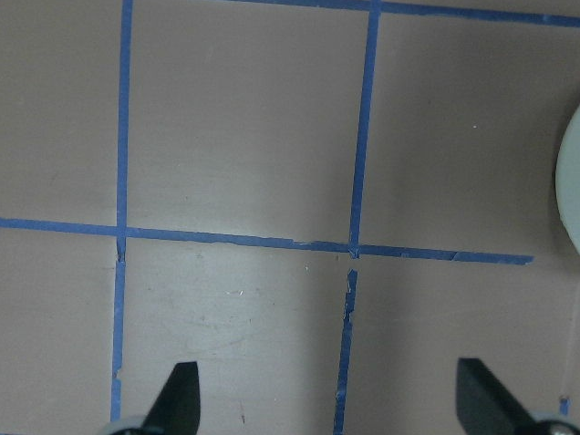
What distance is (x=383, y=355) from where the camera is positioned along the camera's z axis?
447 millimetres

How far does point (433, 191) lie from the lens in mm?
427

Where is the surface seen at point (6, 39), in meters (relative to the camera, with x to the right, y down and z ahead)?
(-0.280, -0.176, 0.417)

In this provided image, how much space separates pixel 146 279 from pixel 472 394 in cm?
37.3

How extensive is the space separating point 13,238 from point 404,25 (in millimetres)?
450

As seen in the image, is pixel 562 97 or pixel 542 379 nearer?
pixel 562 97

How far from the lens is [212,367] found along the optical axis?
45.1 centimetres

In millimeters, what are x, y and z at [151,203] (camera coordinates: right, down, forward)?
(-141, -14, 433)

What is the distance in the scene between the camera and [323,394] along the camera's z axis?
45.2cm

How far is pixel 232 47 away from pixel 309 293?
10.17 inches

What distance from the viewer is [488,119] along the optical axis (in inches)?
16.50

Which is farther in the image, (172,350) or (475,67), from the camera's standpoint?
(172,350)

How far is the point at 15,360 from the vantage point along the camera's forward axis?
453 mm

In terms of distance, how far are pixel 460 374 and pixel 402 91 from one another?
0.332m

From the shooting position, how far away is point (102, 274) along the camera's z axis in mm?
442

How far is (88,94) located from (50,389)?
317 mm

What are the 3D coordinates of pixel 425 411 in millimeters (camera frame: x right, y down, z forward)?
(145, 209, 453)

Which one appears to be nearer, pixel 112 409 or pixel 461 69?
pixel 461 69

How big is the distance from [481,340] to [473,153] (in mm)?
195

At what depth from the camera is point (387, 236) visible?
1.420 ft

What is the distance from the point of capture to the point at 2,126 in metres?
0.426
